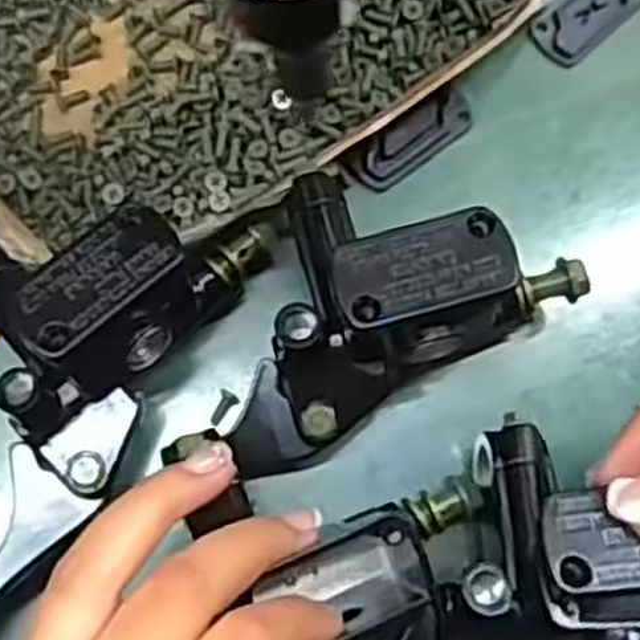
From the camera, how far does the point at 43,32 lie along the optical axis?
0.368 metres

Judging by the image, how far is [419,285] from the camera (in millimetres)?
284

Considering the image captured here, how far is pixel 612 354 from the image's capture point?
1.189ft

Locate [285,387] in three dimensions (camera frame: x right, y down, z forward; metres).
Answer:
(-0.011, 0.021, 0.327)

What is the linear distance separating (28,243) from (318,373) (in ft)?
0.338

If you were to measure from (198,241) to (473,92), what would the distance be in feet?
0.401

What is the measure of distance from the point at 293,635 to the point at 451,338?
0.097m

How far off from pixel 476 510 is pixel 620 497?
6.6 cm

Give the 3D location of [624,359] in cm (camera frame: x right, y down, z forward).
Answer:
(10.6, 1.3, 36.2)

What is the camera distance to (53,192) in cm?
35.2

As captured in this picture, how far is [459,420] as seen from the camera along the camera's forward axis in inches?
14.11

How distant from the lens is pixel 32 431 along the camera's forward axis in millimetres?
317

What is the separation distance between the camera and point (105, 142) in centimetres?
36.0

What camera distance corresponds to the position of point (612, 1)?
1.243ft

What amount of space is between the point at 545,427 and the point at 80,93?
0.206m

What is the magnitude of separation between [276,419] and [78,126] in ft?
0.430

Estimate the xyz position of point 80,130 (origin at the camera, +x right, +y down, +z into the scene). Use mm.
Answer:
(-88, -70, 362)

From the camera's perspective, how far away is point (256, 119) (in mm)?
356
